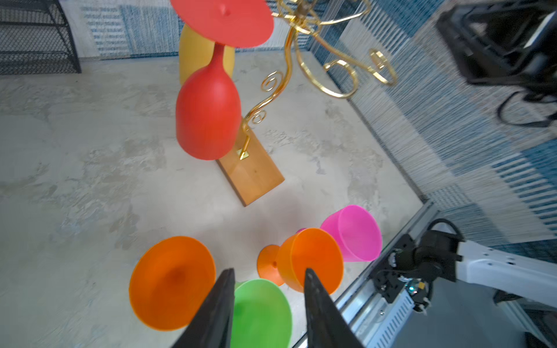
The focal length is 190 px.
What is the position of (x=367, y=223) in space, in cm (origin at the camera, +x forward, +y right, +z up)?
(34.0, 17.6, -9.1)

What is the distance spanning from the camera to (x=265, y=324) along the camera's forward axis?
0.886ft

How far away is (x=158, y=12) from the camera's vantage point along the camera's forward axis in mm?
489

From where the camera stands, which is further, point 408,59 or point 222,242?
point 408,59

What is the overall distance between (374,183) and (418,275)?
0.855ft

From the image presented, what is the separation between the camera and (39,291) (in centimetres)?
28.4

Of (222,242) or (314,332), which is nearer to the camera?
(314,332)

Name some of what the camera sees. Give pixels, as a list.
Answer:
- orange glass (172, 283)
- wine glass rack (251, 177)

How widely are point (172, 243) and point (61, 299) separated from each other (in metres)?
0.218

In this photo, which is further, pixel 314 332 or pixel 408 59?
pixel 408 59

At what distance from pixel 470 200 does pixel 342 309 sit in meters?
0.526

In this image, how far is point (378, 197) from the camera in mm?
599

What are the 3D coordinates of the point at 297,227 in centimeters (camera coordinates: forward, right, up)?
(46.4, 7.1, -13.2)

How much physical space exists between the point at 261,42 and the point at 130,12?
0.520m

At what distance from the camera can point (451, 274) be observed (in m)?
0.380

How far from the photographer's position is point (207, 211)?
0.410m

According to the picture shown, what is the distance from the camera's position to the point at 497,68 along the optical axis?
0.196m

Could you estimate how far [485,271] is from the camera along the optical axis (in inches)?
13.63
